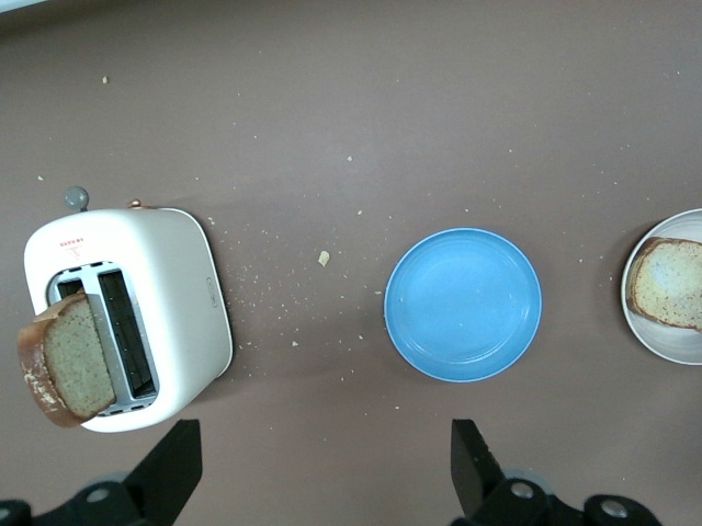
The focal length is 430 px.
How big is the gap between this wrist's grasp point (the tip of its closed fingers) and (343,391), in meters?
0.42

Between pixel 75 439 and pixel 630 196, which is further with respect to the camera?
pixel 75 439

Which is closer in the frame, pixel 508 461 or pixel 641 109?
pixel 641 109

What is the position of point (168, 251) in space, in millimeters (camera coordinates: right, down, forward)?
(-193, -17, 438)

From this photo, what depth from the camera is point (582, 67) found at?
20.60 inches

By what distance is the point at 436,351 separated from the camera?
22.03 inches

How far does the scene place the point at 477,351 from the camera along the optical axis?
1.832 ft

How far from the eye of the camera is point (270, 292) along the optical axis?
56.4 cm

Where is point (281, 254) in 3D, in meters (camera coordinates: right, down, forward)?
(-0.096, -0.017, 0.558)

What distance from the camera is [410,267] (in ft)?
1.79

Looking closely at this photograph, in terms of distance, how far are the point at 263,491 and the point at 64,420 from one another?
1.070 feet

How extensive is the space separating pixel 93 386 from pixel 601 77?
66.2 centimetres

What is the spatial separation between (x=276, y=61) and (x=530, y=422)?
57.8 centimetres

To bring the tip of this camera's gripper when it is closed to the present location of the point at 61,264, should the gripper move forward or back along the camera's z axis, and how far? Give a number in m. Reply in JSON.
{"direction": "forward", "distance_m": 0.238}

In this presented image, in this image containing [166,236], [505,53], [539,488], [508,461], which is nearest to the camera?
[539,488]

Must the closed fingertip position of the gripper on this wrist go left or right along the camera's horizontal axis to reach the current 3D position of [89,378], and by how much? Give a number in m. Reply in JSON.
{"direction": "left", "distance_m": 0.232}

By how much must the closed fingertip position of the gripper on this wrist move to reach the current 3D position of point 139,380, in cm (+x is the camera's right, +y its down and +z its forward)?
(-20.5, 5.1, 26.0)

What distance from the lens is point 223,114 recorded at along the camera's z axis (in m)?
0.54

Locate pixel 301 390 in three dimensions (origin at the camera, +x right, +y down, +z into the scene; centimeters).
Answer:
(-7.3, 16.7, 57.7)

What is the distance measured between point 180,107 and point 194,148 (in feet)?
0.18

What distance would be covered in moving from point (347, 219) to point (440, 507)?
42.0 centimetres

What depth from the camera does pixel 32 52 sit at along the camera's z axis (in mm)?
540

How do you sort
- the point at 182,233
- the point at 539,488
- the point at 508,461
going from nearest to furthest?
1. the point at 539,488
2. the point at 182,233
3. the point at 508,461

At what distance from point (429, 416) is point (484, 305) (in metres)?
0.17

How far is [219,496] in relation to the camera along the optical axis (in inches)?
23.53

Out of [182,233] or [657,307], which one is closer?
[182,233]

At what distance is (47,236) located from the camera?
1.310 ft
